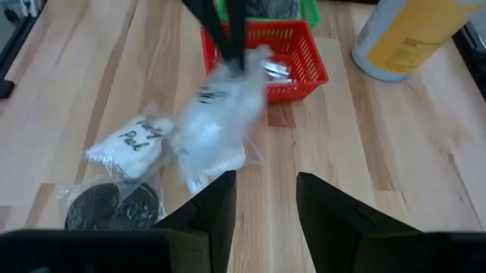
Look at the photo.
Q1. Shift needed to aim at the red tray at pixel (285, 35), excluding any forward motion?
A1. To center the red tray on the tool axis, the gripper moves 53 mm to the right and 71 mm up.

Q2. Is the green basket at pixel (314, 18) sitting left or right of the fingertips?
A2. To line up with the green basket, the gripper must shift right.

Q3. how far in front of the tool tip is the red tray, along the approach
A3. Only counting the approach direction, the red tray is forward of the fingertip plane by 303 mm.

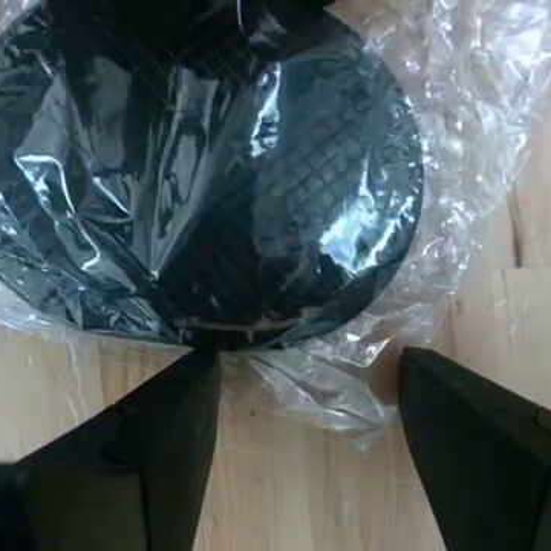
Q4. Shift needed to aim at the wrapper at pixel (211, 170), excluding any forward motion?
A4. To center the wrapper on the tool axis, the gripper moves 20 mm to the left and 42 mm up.

